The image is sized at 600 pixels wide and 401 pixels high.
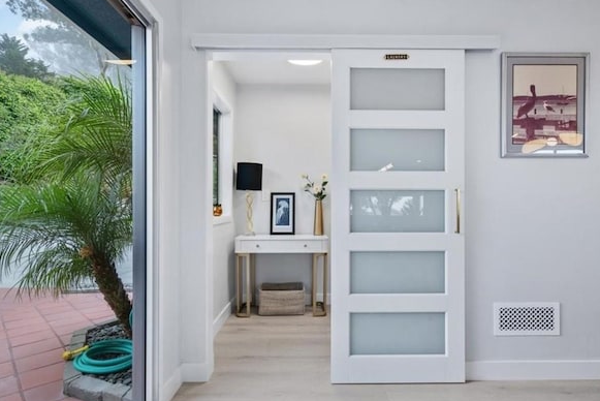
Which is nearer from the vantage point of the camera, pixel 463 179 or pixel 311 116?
pixel 463 179

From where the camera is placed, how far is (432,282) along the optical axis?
2358 millimetres

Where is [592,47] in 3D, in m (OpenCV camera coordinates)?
(1.87, -0.98, 2.36)

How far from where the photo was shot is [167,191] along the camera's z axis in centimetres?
218

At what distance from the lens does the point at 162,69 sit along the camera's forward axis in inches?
82.5

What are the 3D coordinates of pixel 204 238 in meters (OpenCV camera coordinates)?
(-0.60, 0.24, 2.41)

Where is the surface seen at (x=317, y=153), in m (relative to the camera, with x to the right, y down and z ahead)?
(0.19, -0.51, 4.08)

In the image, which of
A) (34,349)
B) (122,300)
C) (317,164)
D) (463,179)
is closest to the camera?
(34,349)

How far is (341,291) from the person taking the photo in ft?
7.69

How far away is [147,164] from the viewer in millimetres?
2035

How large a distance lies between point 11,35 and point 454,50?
2.22 metres

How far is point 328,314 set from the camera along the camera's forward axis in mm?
3695

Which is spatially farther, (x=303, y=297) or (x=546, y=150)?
(x=303, y=297)

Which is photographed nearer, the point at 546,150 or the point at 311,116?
the point at 546,150

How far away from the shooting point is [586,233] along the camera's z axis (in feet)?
7.73

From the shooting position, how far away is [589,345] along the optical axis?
7.74 ft

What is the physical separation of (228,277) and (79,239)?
2214mm

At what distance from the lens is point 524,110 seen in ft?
7.70

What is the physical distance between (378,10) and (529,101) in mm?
1117

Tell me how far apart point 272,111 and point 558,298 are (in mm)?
3069

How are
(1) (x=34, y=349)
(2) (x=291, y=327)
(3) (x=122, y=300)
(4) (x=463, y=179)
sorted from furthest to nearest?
(2) (x=291, y=327) > (4) (x=463, y=179) > (3) (x=122, y=300) > (1) (x=34, y=349)

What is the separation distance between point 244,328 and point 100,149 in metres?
2.09

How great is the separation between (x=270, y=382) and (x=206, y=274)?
0.79 meters
